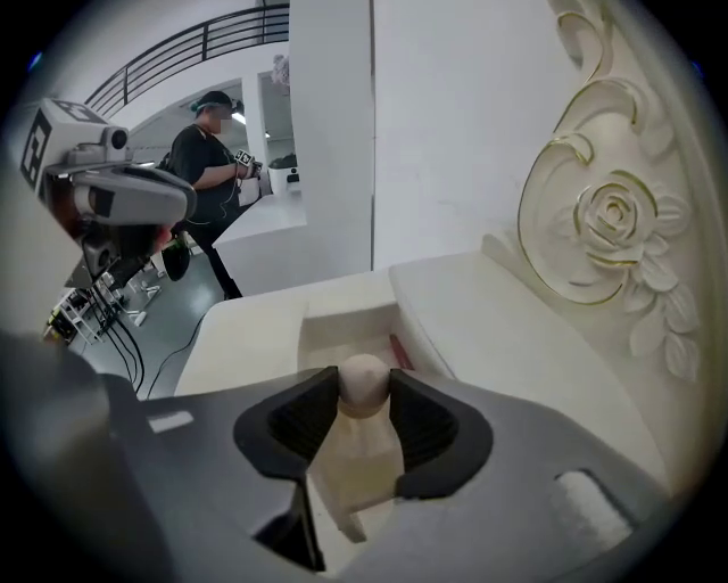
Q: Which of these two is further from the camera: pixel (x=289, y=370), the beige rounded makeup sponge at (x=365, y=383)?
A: pixel (x=289, y=370)
